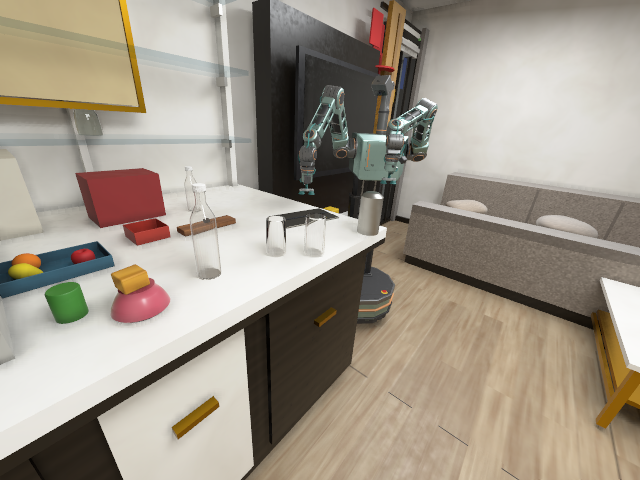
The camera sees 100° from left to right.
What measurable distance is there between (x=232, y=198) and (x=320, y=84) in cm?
115.1

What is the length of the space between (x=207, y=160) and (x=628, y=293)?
2.947 meters

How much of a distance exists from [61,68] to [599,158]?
4290mm

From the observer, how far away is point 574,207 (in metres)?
2.746

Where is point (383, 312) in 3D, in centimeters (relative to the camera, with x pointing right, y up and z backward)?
(48.1, -55.0, -202.7)

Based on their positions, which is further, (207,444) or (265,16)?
(265,16)

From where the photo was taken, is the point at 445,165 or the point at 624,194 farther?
the point at 445,165

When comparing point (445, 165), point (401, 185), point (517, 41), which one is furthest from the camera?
point (401, 185)

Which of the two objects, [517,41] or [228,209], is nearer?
[228,209]

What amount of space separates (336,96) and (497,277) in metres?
2.167

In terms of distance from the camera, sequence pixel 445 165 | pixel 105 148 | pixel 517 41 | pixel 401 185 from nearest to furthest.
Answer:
pixel 105 148
pixel 517 41
pixel 445 165
pixel 401 185

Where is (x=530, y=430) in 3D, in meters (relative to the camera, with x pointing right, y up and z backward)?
(1.080, -0.977, -1.372)

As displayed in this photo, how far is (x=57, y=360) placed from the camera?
519mm

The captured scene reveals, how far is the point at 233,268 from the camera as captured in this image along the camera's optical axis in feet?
2.872

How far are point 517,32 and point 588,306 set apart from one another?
2.891 m

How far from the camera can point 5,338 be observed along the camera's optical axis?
1.659 feet

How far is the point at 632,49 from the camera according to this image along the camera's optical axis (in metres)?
2.455

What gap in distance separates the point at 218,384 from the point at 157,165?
1.329 m

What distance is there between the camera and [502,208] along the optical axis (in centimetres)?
314.4

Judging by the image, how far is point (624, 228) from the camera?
2.562 m

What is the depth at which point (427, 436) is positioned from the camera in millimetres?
1316

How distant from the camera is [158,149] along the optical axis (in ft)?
5.075

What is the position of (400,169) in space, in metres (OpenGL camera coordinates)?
(0.507, 0.444, -1.683)
